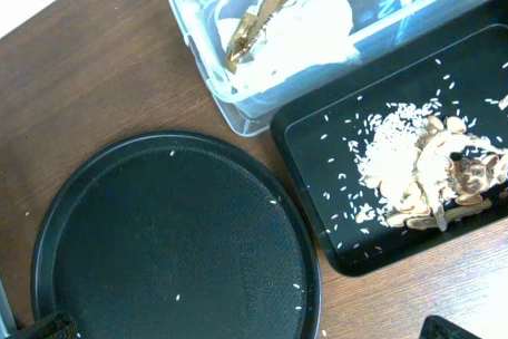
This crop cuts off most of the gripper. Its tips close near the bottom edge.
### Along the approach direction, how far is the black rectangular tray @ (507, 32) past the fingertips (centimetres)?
33.0

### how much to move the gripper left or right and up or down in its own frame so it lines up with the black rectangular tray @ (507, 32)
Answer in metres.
0.263 right and 0.074 up

